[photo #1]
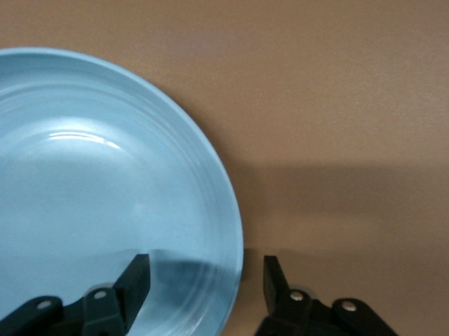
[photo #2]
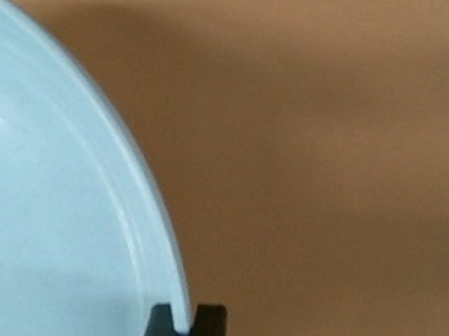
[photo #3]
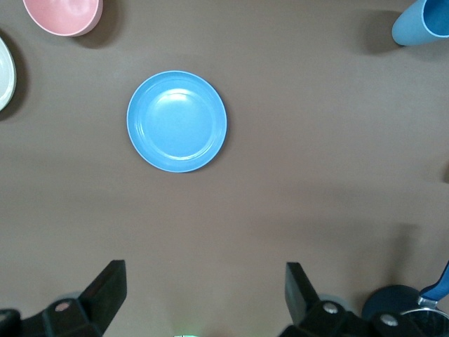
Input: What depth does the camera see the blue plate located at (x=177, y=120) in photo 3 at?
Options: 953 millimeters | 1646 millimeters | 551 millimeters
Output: 551 millimeters
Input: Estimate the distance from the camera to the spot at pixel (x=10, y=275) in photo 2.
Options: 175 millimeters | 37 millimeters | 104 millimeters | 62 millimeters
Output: 175 millimeters
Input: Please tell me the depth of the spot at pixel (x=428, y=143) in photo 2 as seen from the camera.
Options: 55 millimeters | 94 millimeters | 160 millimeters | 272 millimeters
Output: 272 millimeters
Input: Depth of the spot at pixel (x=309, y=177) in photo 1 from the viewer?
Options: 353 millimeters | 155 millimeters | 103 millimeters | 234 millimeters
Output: 155 millimeters
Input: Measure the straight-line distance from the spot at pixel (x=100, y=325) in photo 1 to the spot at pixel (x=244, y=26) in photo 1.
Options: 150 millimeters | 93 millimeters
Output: 150 millimeters
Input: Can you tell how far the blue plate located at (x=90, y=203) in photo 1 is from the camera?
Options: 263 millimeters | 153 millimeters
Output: 153 millimeters
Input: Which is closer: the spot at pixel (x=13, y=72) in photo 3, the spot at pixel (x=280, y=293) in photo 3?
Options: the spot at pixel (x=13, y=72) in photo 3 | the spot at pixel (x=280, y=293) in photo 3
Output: the spot at pixel (x=13, y=72) in photo 3
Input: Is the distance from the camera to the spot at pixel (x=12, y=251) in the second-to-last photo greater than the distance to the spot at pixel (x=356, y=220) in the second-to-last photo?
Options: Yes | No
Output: No
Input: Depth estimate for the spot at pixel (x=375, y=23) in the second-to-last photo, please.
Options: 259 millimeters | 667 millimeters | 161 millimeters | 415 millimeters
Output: 259 millimeters
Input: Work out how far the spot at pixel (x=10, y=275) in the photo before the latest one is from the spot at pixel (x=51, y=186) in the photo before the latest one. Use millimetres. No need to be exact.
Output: 29 millimeters
